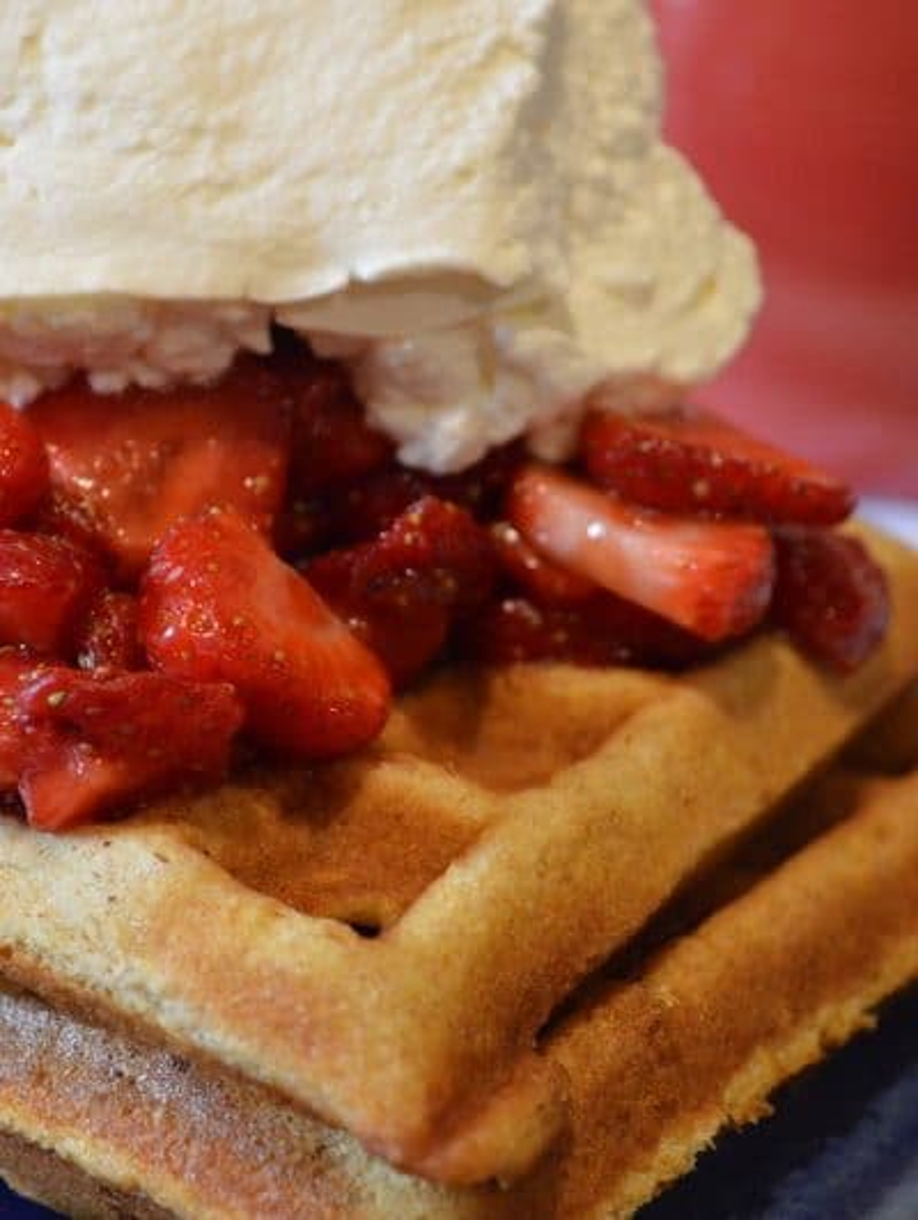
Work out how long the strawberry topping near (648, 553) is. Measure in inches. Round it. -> 1 in.
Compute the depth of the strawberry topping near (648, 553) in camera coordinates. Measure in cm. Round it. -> 28 cm.
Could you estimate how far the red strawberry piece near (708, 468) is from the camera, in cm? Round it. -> 29 cm.
